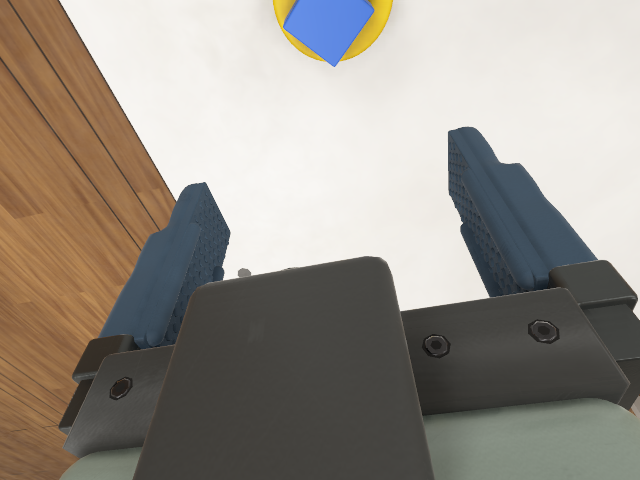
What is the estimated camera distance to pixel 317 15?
1.021ft

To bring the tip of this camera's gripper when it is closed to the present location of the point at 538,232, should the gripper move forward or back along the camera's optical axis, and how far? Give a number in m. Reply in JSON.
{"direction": "back", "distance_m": 0.064}

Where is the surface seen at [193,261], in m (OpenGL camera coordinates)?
(-0.044, -0.007, -0.132)

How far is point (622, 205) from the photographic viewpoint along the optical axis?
0.577 m

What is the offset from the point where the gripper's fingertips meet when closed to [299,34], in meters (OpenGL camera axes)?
(-0.021, 0.150, -0.164)

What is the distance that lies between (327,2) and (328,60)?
0.143 ft

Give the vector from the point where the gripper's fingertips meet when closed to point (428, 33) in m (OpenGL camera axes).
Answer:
(0.115, 0.204, -0.262)

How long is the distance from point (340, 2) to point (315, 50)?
4.1 centimetres

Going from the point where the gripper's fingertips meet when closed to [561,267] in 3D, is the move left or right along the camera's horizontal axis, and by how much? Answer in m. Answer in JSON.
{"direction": "right", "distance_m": 0.049}

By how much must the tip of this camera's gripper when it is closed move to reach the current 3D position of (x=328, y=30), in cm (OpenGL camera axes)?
(0.3, 15.2, -16.2)

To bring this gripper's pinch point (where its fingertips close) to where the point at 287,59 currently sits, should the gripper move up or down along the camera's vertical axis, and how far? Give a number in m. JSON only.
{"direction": "up", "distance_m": 0.183}

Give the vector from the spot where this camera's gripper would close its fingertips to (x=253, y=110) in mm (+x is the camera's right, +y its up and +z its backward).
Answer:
(-86, 138, -316)

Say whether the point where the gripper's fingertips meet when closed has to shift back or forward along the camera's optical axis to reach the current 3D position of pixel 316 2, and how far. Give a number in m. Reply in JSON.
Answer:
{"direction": "forward", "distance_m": 0.149}

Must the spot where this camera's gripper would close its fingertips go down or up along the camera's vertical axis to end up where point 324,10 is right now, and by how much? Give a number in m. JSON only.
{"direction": "up", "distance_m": 0.163}

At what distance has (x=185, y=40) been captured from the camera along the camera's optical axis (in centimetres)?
42.0

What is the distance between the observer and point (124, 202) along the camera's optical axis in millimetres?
1457

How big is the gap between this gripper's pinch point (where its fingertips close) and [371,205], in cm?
42.1

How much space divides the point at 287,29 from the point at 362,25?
6.2 centimetres

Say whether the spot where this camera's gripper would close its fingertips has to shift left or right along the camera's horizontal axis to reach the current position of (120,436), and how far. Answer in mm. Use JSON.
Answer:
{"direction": "left", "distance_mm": 39}

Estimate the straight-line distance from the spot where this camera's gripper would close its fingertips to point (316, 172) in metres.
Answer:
0.382
